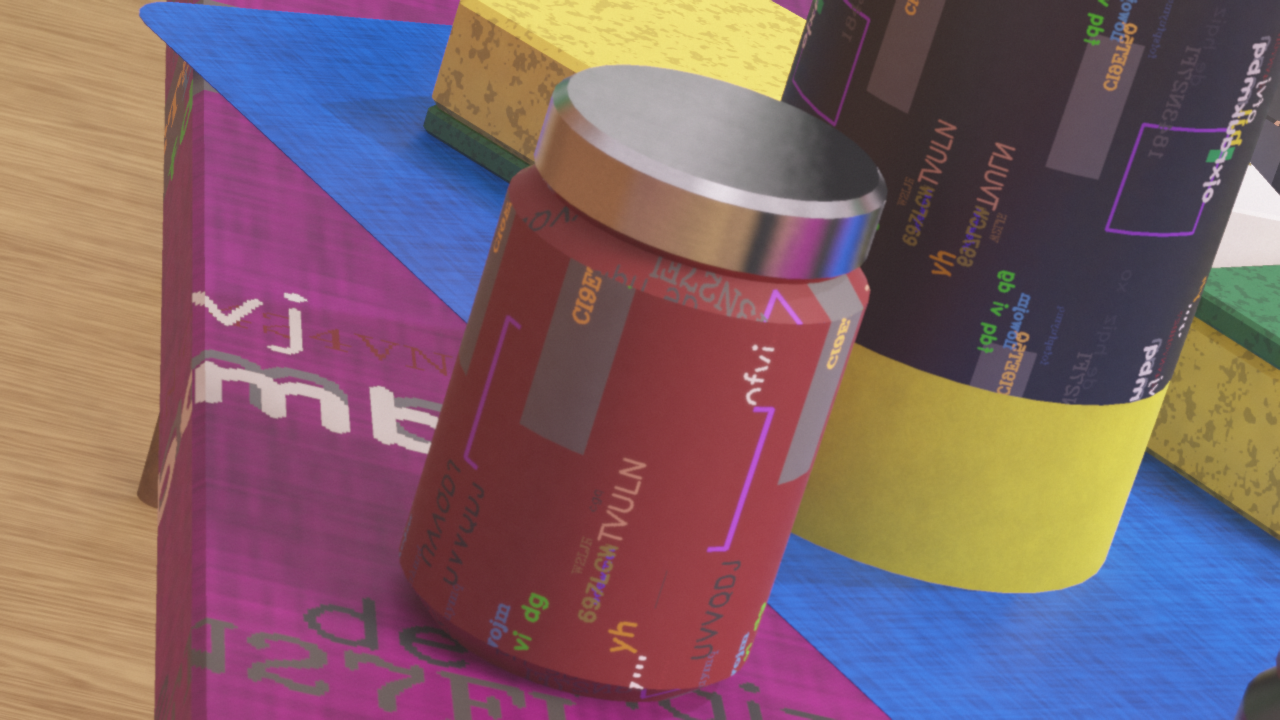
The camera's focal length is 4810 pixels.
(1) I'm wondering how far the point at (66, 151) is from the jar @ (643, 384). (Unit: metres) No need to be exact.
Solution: 2.40 m.
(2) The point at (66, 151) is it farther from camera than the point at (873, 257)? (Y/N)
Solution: Y.
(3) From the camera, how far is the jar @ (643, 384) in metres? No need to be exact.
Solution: 0.78 m.
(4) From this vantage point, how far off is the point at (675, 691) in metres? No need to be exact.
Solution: 0.81 m.
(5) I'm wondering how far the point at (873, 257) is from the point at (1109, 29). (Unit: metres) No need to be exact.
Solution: 0.06 m.
